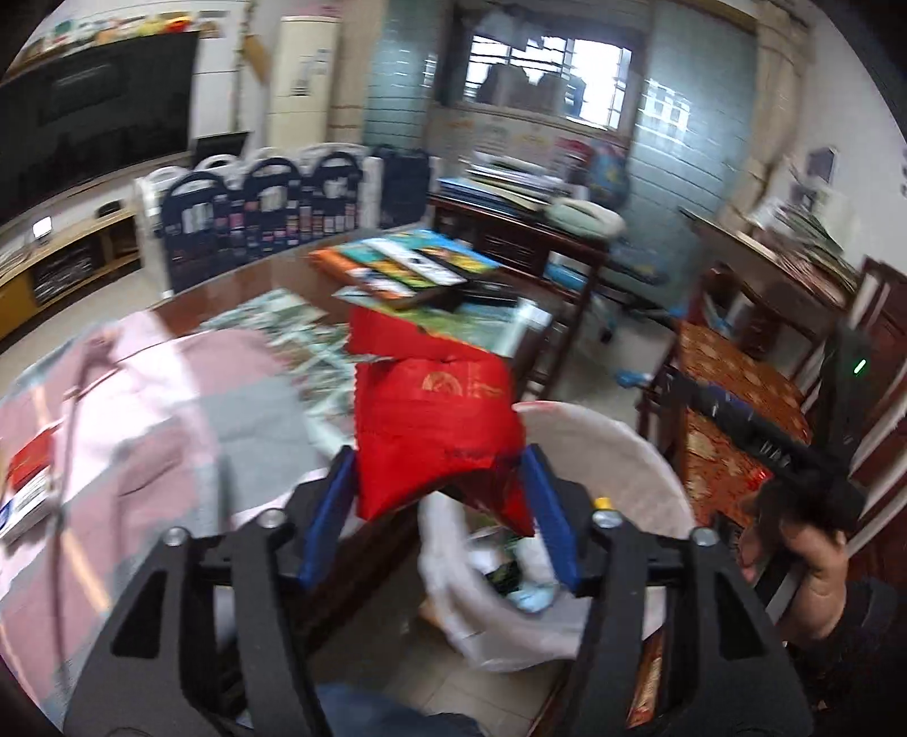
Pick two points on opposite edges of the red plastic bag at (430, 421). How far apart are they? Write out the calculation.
True span ≈ 5.9 cm
Edge pixels: (356, 427), (518, 416)
Span in the image = √((518 - 356)² + (427 - 416)²) = 162 px
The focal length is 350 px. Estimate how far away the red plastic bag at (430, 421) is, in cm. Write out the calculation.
Depth = focal length · true span / span in the image = 350 · 5.9 / 162 = 12.7 cm
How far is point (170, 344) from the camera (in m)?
0.373
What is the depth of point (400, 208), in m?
2.083
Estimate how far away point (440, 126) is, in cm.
318.1
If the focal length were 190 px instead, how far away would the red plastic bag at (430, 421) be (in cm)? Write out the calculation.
Depth = focal length · true span / span in the image = 190 · 5.9 / 162 = 6.9 cm
